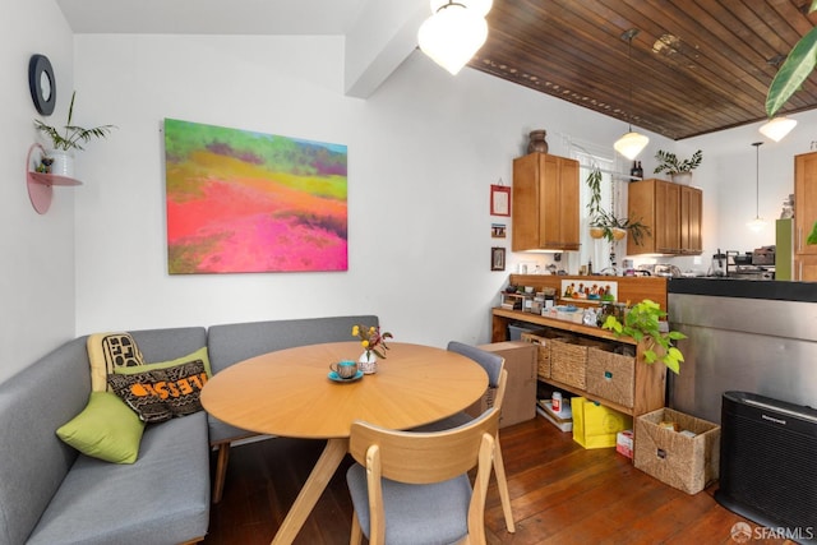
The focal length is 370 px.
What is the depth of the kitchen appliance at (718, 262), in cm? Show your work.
Edge pixels: (718, 248), (718, 276)
True size ~ 37.7 cm
Size in the image = 276 - 248 = 28 px
Distance from the camera = focal length * true size / size in the image = 370 * 37.7 / 28 = 498.2 cm
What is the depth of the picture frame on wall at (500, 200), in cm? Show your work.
Edge pixels: (500, 185), (500, 216)
True size ~ 31.9 cm
Size in the image = 216 - 185 = 31 px
Distance from the camera = focal length * true size / size in the image = 370 * 31.9 / 31 = 380.7 cm
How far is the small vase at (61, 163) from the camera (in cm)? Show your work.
Edge pixels: (61, 150), (61, 176)
True size ~ 12.8 cm
Size in the image = 176 - 150 = 26 px
Distance from the camera = focal length * true size / size in the image = 370 * 12.8 / 26 = 182.2 cm
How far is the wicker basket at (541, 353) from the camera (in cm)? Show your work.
Edge pixels: (538, 335), (538, 375)
True size ~ 34.6 cm
Size in the image = 375 - 335 = 40 px
Distance from the camera = focal length * true size / size in the image = 370 * 34.6 / 40 = 320.1 cm
